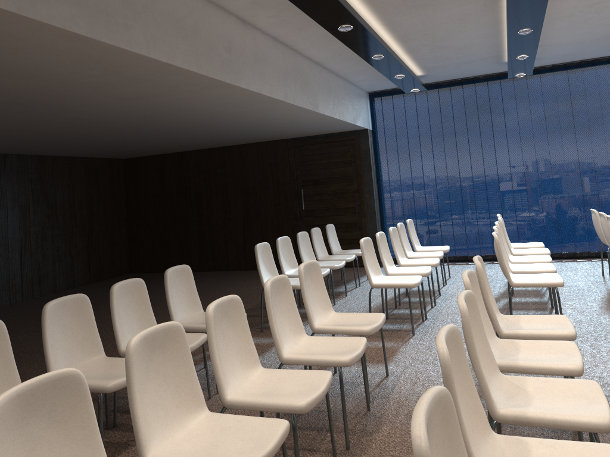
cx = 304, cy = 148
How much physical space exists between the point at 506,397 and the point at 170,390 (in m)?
1.46

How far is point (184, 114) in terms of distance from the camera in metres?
6.24

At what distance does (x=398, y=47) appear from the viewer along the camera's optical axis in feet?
21.8

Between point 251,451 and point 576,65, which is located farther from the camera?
point 576,65

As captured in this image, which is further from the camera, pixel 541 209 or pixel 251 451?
pixel 541 209

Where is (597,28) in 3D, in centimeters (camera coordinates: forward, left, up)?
(655, -366, 149)

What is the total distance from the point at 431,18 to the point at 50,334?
4.55m

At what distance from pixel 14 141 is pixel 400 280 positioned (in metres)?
5.66

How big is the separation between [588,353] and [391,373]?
1.54 m

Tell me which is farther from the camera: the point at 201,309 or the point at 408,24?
the point at 408,24

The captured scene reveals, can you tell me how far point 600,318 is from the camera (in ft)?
16.2

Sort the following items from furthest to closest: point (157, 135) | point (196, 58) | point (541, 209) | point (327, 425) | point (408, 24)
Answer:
point (541, 209) → point (157, 135) → point (408, 24) → point (196, 58) → point (327, 425)

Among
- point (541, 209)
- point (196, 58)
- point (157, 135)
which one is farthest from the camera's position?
point (541, 209)

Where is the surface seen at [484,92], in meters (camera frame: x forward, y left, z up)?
(8.90, -3.06, 0.95)

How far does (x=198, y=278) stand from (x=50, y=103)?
546cm

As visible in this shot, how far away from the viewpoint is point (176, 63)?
400 centimetres

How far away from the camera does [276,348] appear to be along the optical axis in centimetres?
307

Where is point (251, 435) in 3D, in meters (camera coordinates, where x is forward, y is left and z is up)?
(2.11, 0.22, -1.16)

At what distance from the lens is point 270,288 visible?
3.19m

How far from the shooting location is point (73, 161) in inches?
394

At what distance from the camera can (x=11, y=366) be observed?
2.76m

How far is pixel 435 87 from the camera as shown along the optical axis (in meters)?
9.22

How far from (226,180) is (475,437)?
8.83 metres
